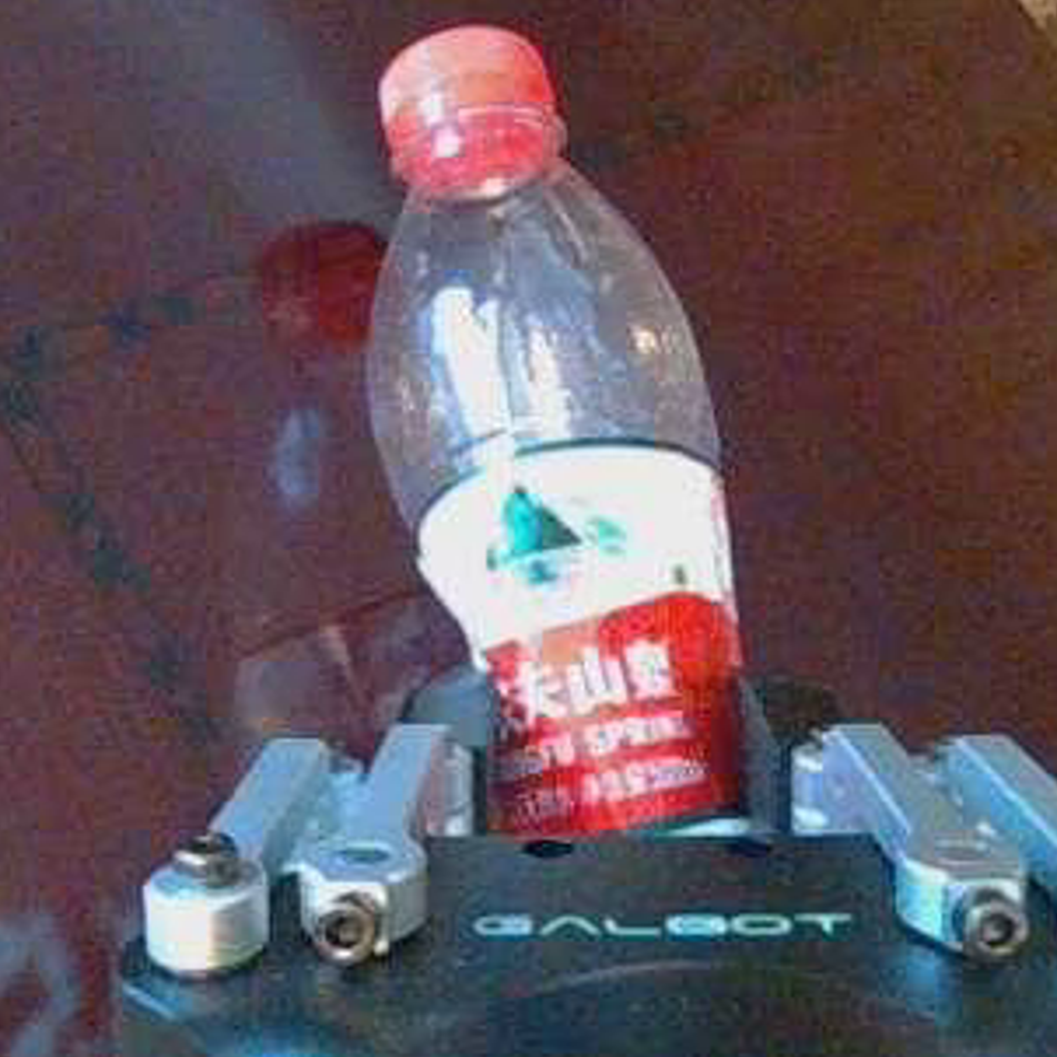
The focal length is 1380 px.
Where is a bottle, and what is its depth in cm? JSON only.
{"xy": [547, 435], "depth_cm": 20.7}
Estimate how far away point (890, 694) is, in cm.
30.4
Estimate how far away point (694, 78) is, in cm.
36.1
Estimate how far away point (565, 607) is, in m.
0.196
